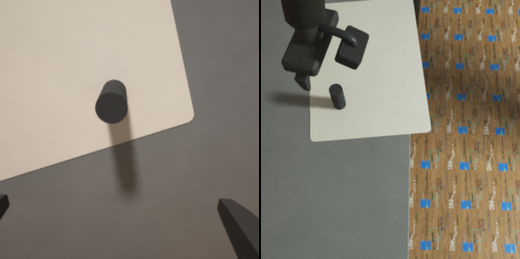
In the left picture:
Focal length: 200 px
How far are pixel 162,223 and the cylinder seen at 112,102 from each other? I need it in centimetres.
roughly 24.3 centimetres
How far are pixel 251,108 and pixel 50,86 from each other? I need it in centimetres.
roughly 25.0 centimetres
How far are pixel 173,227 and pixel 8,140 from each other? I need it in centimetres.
roughly 28.2 centimetres
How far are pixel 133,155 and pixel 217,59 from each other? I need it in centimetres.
roughly 15.8 centimetres
